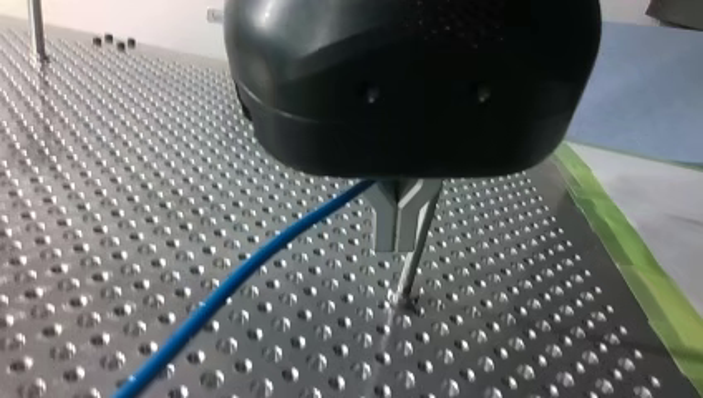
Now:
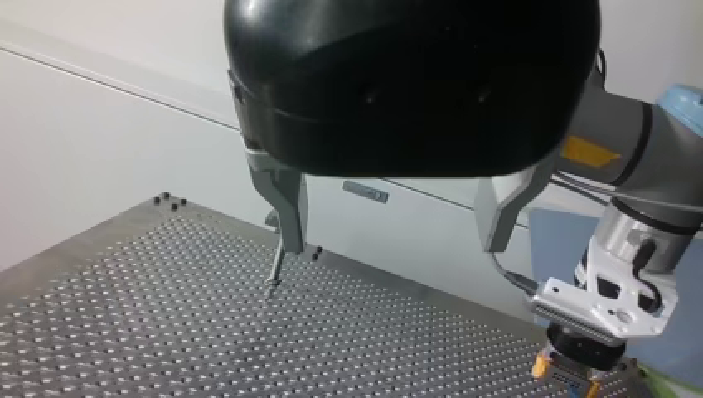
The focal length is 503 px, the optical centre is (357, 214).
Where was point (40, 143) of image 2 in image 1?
out of view
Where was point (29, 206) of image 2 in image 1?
out of view
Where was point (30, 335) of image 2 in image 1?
out of view
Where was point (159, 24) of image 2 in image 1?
out of view
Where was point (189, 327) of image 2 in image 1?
out of view
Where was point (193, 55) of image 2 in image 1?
out of view
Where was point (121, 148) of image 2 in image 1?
out of view
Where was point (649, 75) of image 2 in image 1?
out of view
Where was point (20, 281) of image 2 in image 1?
out of view
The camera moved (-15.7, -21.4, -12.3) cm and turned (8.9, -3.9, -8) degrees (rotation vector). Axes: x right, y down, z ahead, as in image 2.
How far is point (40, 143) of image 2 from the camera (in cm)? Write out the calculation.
Same point in image 1: out of view, so can't triangulate
Depth by eye ≈ 141.4 cm
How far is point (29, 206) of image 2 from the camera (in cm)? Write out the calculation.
Same point in image 1: out of view, so can't triangulate
Depth by eye ≈ 149.6 cm
